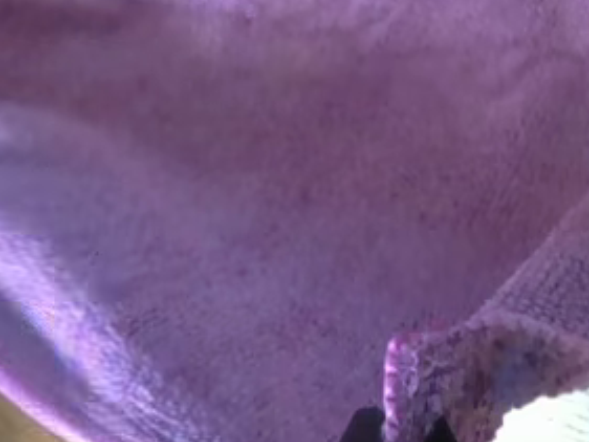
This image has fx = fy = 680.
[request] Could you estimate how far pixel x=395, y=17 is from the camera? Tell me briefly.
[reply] Pixel x=395, y=17 lies at roughly 9.8 in from the camera.
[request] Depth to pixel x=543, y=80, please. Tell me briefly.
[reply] The depth at pixel x=543, y=80 is 8.6 in.
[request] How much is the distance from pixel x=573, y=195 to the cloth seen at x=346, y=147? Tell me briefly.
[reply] Straight-line distance, pixel x=573, y=195 to the cloth seen at x=346, y=147: 3.2 in.
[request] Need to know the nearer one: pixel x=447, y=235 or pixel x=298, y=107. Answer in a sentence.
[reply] From the camera's viewpoint, the closer of pixel x=447, y=235 and pixel x=298, y=107 is pixel x=447, y=235.
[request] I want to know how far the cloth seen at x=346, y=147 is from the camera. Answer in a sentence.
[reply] In this image, the depth of the cloth seen at x=346, y=147 is roughly 9.6 in.
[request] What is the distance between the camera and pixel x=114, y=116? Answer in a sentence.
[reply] As far as I can tell, pixel x=114, y=116 is 10.7 in from the camera.
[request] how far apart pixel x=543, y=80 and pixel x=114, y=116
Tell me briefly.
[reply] The distance from pixel x=543, y=80 to pixel x=114, y=116 is 6.3 in.
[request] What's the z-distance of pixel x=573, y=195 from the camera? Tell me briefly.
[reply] Pixel x=573, y=195 lies at roughly 8.0 in from the camera.
